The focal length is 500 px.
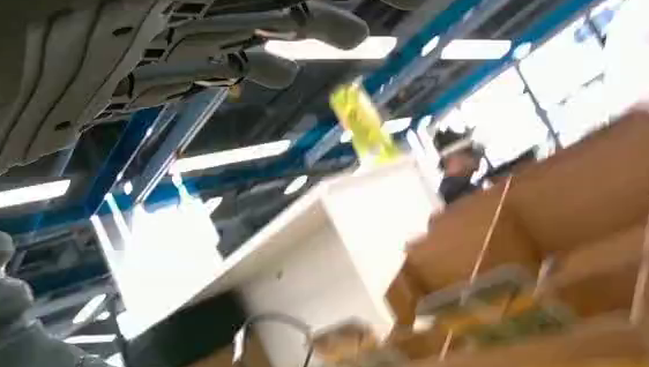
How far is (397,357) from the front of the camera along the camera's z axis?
264 millimetres

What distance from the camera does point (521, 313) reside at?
193 millimetres

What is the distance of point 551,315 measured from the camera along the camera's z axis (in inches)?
7.30

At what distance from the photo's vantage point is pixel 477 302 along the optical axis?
20.0 cm

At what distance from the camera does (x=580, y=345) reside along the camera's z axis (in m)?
0.18

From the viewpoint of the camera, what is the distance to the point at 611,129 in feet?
0.92

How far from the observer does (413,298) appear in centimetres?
37.9

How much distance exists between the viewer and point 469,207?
36.2 centimetres

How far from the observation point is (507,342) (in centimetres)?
20.5
